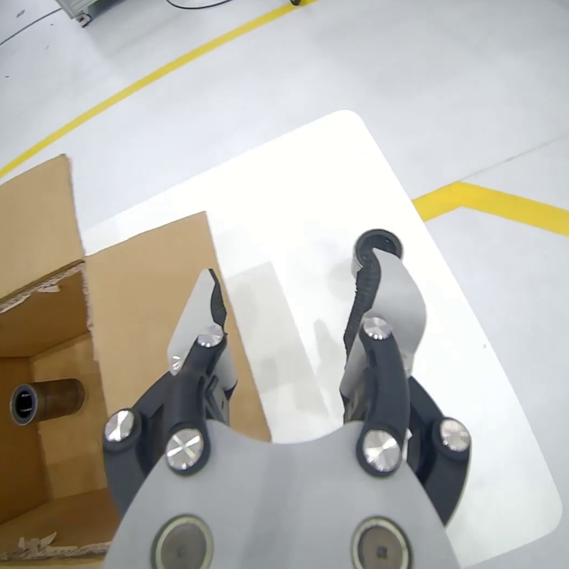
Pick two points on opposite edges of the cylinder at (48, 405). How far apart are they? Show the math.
Real size ≈ 4.9 cm
Edges: (43, 381), (51, 419)
Size in the image = √((51 − 43)² + (419 − 381)²) = 39 px
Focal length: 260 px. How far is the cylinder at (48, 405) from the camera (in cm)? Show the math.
Distance from the camera = focal length × real size ÷ size in the image = 260 × 4.9 ÷ 39 = 32.7 cm
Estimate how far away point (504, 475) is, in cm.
25.0
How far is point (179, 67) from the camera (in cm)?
151.2
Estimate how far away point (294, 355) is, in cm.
33.2
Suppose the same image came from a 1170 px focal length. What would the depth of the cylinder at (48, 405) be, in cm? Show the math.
Distance from the camera = focal length × real size ÷ size in the image = 1170 × 4.9 ÷ 39 = 147.0 cm
